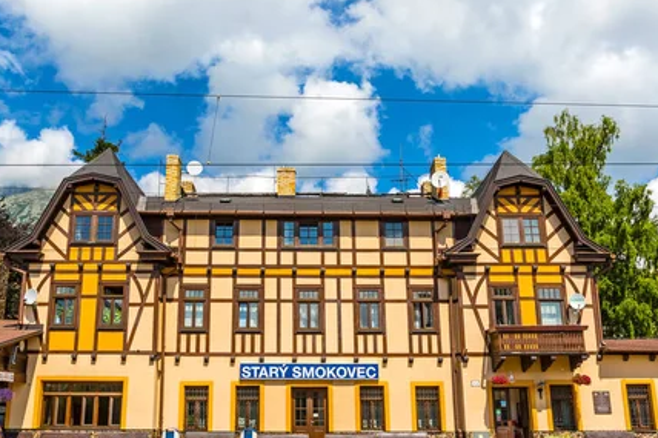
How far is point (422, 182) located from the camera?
2829 cm

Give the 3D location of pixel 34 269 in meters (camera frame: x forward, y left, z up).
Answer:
(24.20, 10.55, -1.82)

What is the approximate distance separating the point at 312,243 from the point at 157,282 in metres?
5.80

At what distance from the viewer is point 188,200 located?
2628 centimetres

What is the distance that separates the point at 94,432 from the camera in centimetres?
2281

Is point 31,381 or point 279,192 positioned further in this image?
point 279,192

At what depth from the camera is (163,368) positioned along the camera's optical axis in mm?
23843

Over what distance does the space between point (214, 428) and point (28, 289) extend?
8137 millimetres

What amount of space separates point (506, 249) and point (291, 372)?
9.00 m

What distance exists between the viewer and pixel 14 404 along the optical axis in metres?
23.0

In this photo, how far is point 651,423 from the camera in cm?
2379

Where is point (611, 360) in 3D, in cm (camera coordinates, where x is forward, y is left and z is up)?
(2411, -1000, -501)

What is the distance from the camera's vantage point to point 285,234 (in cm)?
2540

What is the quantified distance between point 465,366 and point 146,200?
13.5 metres

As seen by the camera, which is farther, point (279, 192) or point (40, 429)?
point (279, 192)

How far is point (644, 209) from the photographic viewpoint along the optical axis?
111 ft

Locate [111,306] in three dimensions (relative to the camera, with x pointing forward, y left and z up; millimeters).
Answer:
(23975, 7710, -3106)

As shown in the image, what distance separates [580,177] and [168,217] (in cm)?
2103

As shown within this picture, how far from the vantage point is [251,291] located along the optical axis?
974 inches

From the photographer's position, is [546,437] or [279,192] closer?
[546,437]

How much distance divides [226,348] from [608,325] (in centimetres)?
1946
